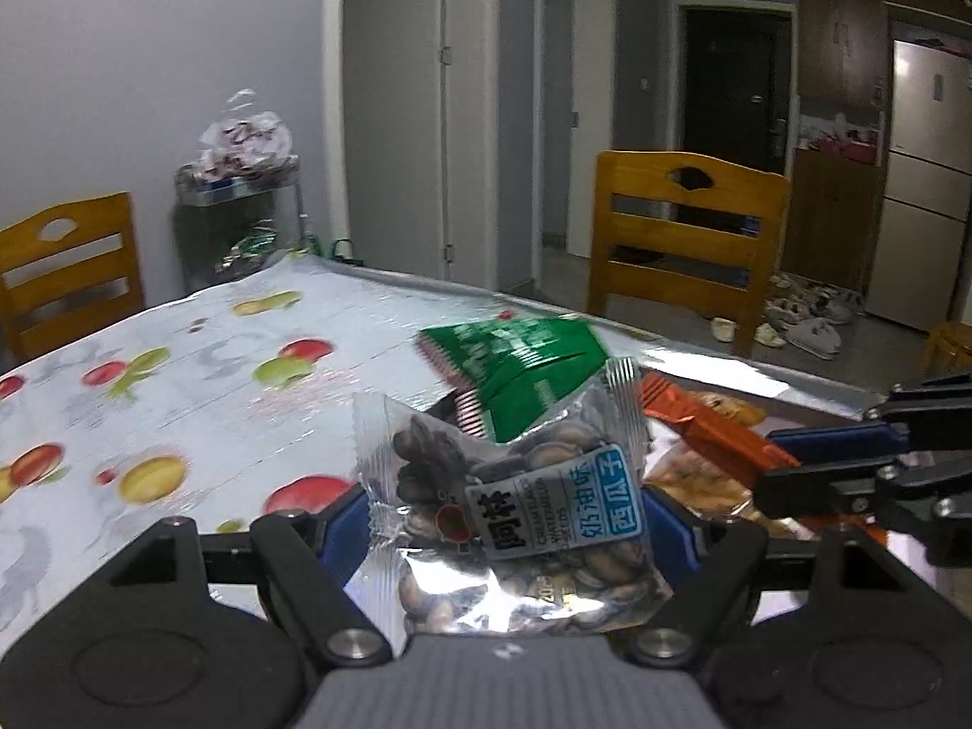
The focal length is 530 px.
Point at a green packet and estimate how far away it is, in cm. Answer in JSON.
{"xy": [510, 370], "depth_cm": 29.2}
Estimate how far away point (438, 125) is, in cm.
238.1
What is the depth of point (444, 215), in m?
2.596
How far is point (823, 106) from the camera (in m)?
2.751
